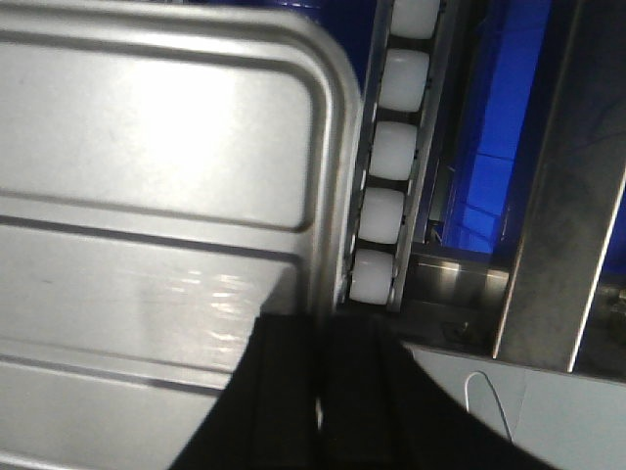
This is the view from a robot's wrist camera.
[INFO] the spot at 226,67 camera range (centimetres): 10.1
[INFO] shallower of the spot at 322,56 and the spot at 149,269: spot at 322,56
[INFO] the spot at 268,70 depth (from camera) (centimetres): 10.0
